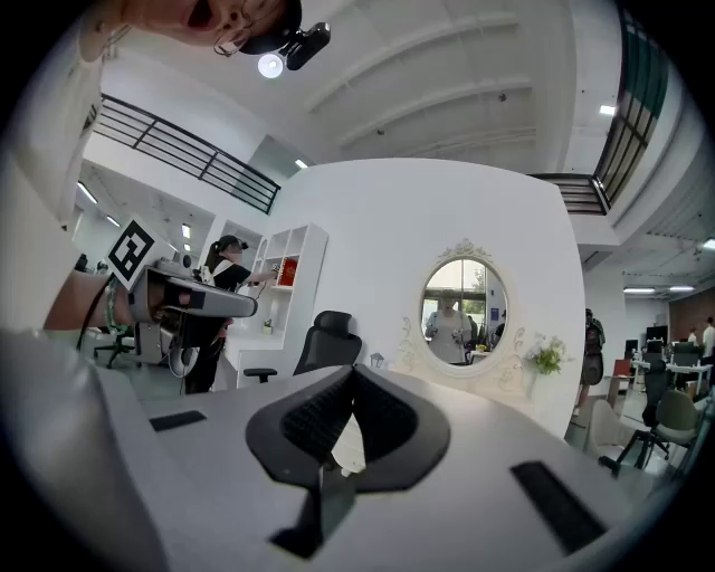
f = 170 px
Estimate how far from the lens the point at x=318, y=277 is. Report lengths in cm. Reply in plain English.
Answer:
The depth of the point at x=318, y=277 is 162.4cm.
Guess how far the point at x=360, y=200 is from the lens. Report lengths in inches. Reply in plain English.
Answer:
The camera sees the point at x=360, y=200 at a depth of 62.7in.
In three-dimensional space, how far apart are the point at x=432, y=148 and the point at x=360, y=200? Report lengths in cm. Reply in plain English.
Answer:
Taking depth into account, the point at x=432, y=148 and the point at x=360, y=200 are 412.2cm apart.
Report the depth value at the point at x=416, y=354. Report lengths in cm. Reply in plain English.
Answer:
The depth of the point at x=416, y=354 is 84.3cm.
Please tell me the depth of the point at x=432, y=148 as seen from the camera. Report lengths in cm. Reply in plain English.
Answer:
Seen from the camera, the point at x=432, y=148 lies at a depth of 370.2cm.
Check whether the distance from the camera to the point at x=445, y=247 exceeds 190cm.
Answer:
No
